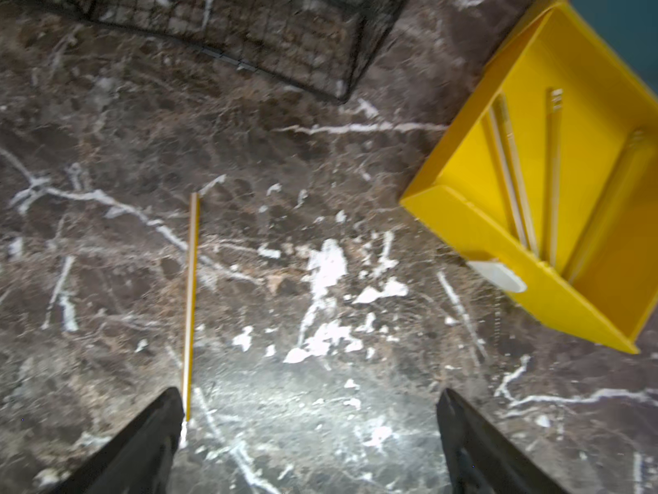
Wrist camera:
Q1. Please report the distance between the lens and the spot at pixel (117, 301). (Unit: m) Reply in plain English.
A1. The camera depth at the spot at pixel (117, 301) is 0.208 m.

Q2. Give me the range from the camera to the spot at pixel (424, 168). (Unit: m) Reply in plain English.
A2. The spot at pixel (424, 168) is at a depth of 0.243 m.

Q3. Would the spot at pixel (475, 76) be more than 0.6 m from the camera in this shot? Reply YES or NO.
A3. NO

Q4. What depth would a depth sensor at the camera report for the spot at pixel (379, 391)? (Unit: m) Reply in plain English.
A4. Measured from the camera, the spot at pixel (379, 391) is 0.245 m away.

